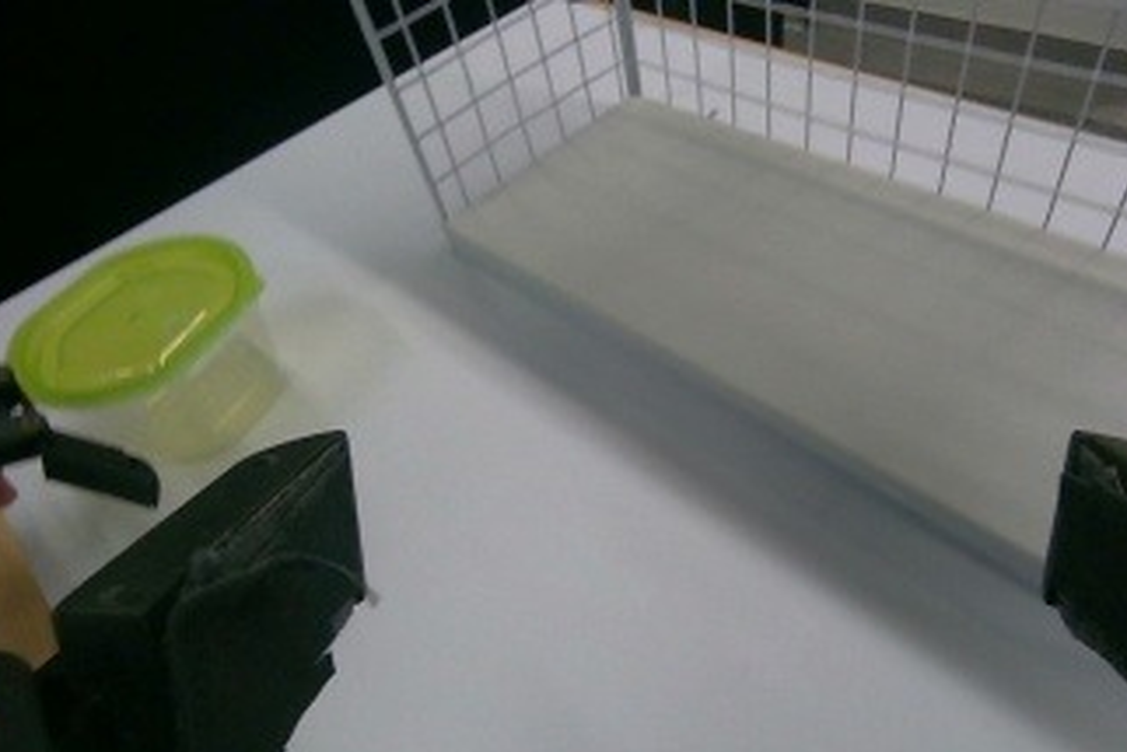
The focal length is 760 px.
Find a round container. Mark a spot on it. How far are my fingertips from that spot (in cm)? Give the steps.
Where the fingertips would meet: at (695, 463), depth: about 11.2 cm
Round container: at (138, 355), depth: about 30.9 cm
Forward = object depth - fingertip depth = 30.9 - 11.2 = 19.7 cm
Right of the fingertips: about -21.2 cm
Down from the fingertips: about -3.3 cm
Total distance = sqrt(forward^2 + right^2 + down^2) = sqrt(19.7^2 + (-21.2)^2 + (-3.3)^2) = 29.1 cm
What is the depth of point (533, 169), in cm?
42.9
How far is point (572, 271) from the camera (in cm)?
36.7
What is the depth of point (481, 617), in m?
0.28
